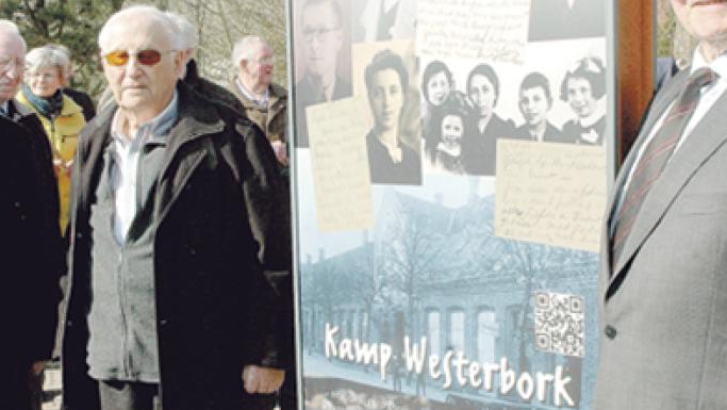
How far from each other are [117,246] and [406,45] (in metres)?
1.14

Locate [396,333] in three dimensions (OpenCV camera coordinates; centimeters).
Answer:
(10, 39, 308)

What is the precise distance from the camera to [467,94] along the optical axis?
109 inches

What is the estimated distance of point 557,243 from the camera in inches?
103

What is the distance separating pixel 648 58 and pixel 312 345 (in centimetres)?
151

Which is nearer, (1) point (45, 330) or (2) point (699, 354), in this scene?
(2) point (699, 354)

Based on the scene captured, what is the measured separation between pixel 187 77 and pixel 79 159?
5.98ft

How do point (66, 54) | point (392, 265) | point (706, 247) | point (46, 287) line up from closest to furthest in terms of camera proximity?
point (706, 247)
point (392, 265)
point (46, 287)
point (66, 54)

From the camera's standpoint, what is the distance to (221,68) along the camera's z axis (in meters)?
22.9

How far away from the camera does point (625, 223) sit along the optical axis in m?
2.08

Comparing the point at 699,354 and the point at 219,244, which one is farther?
the point at 219,244

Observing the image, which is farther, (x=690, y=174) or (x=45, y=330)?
(x=45, y=330)

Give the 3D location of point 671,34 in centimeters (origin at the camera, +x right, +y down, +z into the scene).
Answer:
(447, -248, 1480)

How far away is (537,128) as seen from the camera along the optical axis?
261 centimetres

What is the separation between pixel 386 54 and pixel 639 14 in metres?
0.81

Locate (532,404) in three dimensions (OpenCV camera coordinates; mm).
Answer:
(447, 525, 2708)

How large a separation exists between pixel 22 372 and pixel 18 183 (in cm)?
67

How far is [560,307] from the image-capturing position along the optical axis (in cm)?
262

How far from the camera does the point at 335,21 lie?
3.17 m

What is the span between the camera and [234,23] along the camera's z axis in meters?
21.9

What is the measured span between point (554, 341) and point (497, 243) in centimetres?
30

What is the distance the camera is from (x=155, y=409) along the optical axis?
127 inches

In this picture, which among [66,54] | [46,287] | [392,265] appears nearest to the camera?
[392,265]
